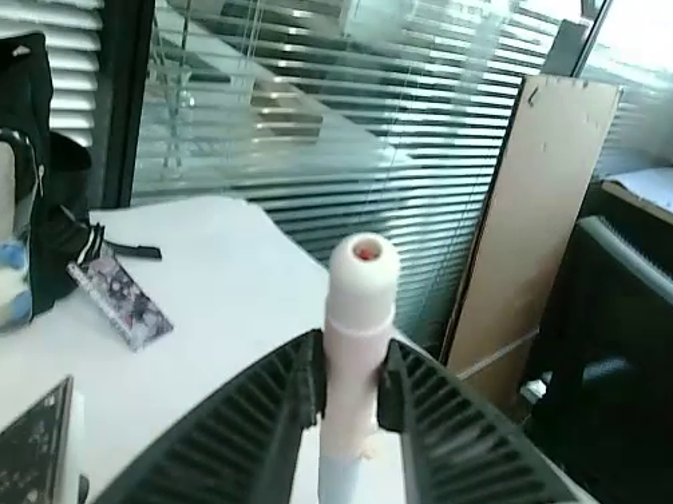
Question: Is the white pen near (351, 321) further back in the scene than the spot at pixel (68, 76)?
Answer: no

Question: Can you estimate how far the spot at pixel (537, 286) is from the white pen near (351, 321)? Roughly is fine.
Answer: My estimate is 142 cm.

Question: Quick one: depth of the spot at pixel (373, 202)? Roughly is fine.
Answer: The camera is 106 cm from the spot at pixel (373, 202).

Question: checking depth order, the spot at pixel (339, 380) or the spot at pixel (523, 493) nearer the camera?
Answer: The spot at pixel (523, 493) is closer to the camera.

